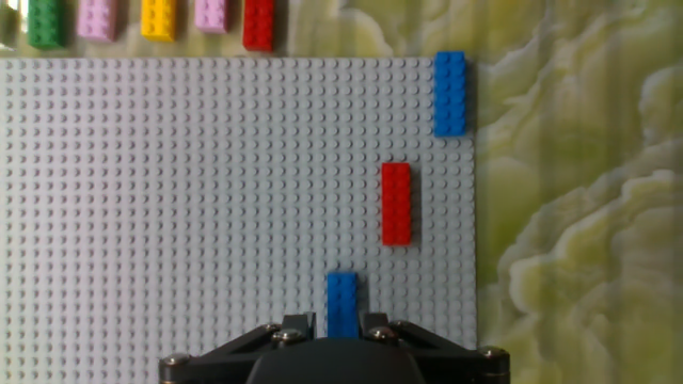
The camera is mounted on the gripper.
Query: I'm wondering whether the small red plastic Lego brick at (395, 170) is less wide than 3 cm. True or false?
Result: True.
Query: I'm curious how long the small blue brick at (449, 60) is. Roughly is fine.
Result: 5 cm.
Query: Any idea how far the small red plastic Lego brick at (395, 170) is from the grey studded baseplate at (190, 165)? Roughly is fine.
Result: 12 cm.
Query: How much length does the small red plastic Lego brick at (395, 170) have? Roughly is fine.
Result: 5 cm.
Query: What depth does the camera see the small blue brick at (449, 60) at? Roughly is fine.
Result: 27 cm.
